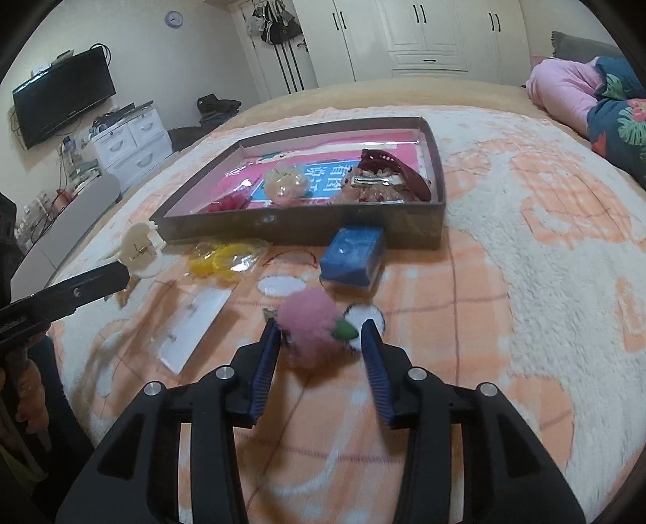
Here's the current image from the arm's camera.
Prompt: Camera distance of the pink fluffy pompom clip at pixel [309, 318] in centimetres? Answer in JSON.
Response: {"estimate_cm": 10.5}

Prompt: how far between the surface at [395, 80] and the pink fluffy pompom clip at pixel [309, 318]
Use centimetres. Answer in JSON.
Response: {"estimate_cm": 153.3}

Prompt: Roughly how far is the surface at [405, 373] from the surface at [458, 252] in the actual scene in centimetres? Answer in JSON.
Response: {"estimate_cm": 11.2}

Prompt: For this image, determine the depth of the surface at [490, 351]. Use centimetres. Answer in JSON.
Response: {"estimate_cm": 9.8}

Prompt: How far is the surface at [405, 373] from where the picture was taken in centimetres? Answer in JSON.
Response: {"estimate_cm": 7.4}

